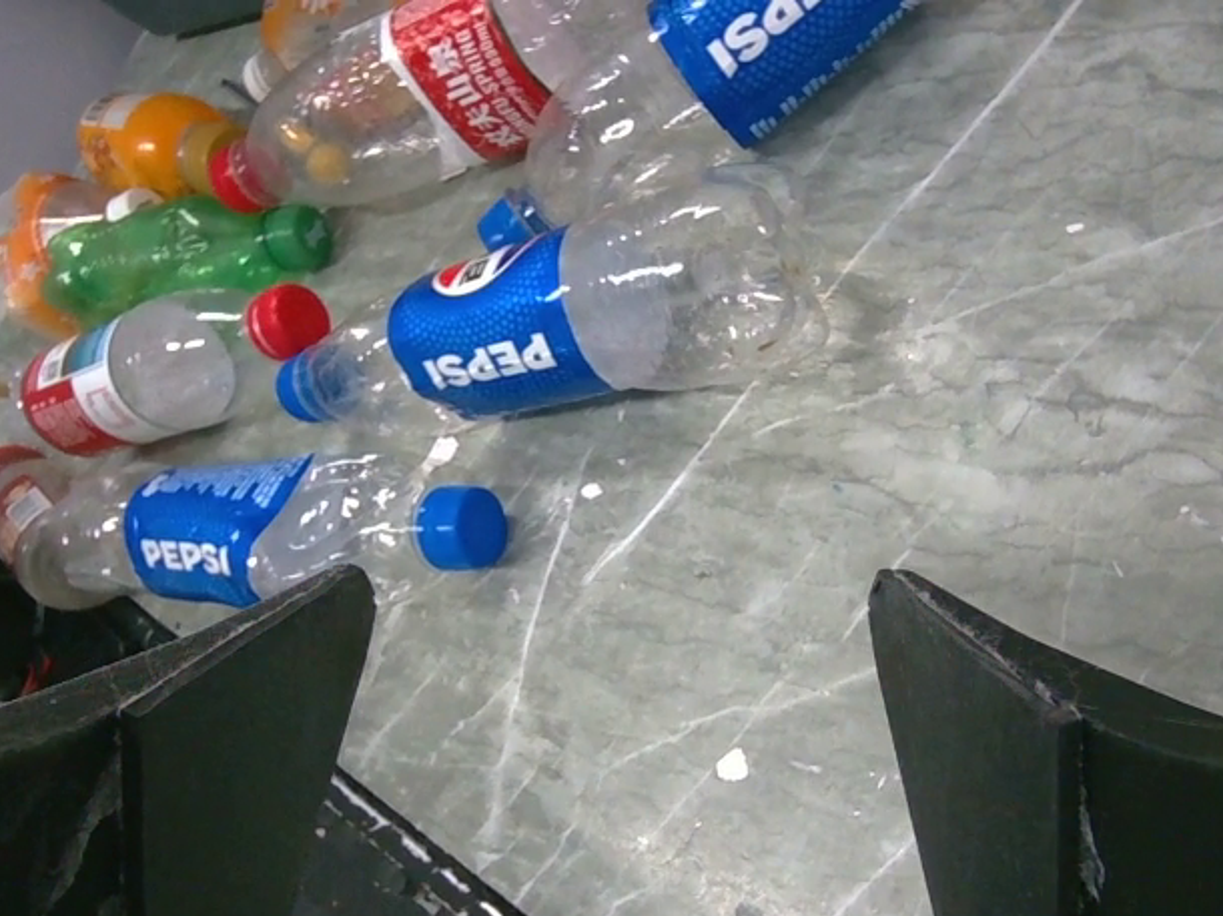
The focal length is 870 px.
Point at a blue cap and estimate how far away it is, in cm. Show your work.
Position in the image: (464, 520)
Edges: (420, 528), (506, 528)
Size in pixels = 506 - 420 = 86 px
Real size ~ 3.0 cm
Depth = focal length * real size / size in pixels = 870 * 3.0 / 86 = 30.3 cm
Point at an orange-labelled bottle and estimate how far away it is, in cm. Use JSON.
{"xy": [151, 135], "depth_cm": 47.5}
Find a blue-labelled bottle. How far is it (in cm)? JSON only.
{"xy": [652, 299], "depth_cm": 25.9}
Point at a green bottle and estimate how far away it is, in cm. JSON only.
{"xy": [185, 245], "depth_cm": 42.4}
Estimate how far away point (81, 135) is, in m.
0.501
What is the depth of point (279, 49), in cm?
42.3
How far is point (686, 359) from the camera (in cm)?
27.3
